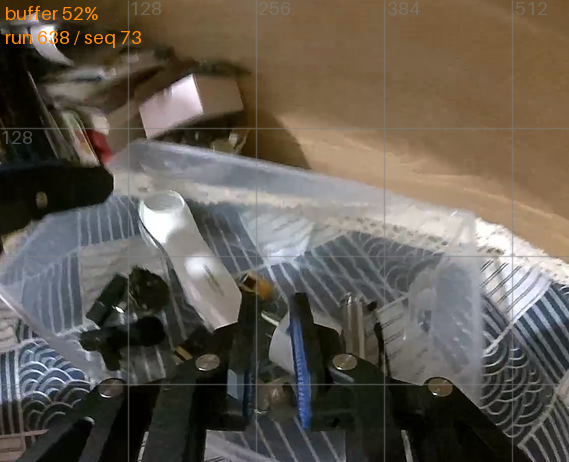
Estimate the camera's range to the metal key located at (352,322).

about 17.9 cm

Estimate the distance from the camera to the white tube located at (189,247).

about 19.6 cm

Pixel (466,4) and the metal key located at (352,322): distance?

about 24.0 cm

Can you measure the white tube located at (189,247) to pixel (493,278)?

about 23.6 cm

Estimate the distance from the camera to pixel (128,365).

about 16.7 cm

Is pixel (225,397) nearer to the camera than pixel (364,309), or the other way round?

pixel (225,397)

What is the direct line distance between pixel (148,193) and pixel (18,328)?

about 16.8 cm

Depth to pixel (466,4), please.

about 15.1 cm

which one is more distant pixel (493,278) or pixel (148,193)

pixel (148,193)

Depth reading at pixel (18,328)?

about 17.1 cm

